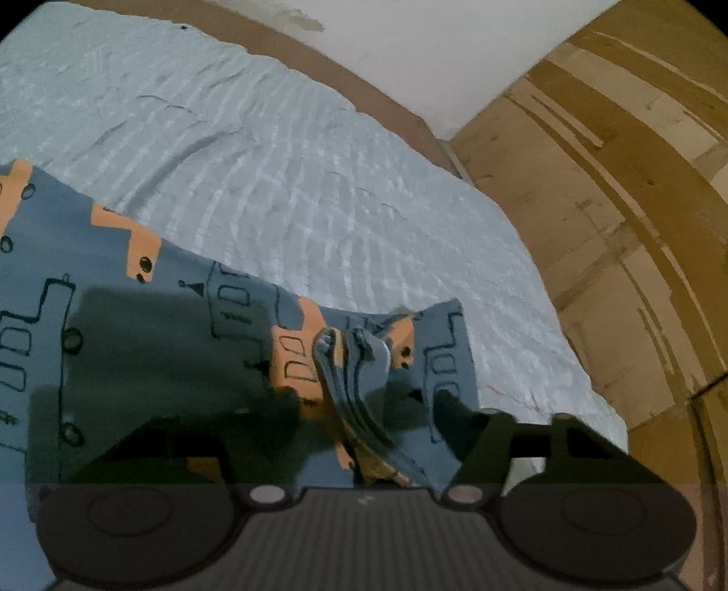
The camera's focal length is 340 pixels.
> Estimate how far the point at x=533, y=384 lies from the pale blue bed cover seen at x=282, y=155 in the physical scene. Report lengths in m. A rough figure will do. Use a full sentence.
distance from the pale blue bed cover seen at x=282, y=155 to the point at x=533, y=384 is roughly 0.38m
